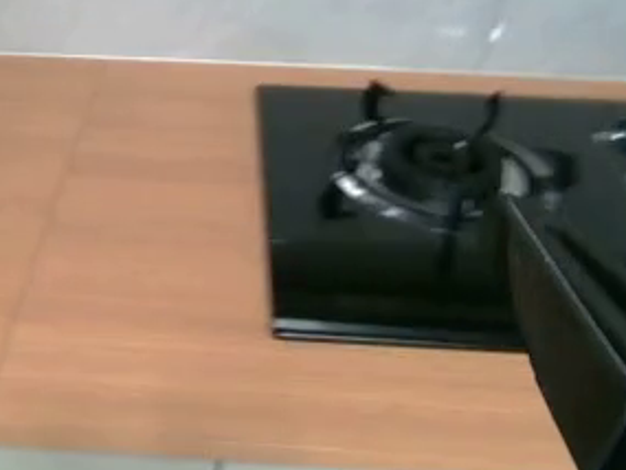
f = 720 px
Operator: What distance separates the spot at pixel (381, 170) from the camera?
a) 71.9 centimetres
b) 40.8 centimetres
Robot: a
Operator: Say whether the spot at pixel (539, 438) sits closer to the lens than the spot at pixel (216, 108) does.
a) Yes
b) No
Robot: a
Operator: How far off is the spot at pixel (238, 291) from whoever took this picture?
a) 81.1 centimetres
b) 57.0 centimetres
Robot: b
Operator: What's the as-the-crow-flies distance from the spot at pixel (152, 227) to the spot at pixel (216, 108)?
a) 22.5 centimetres
b) 37.6 centimetres
Robot: a
Operator: What is the depth value of the spot at pixel (550, 71)?
a) 38.0 centimetres
b) 62.0 centimetres
c) 100.9 centimetres
Robot: c
Operator: Identify the one closer to the camera: the spot at pixel (152, 227) or the spot at pixel (258, 130).
a) the spot at pixel (258, 130)
b) the spot at pixel (152, 227)
Robot: b
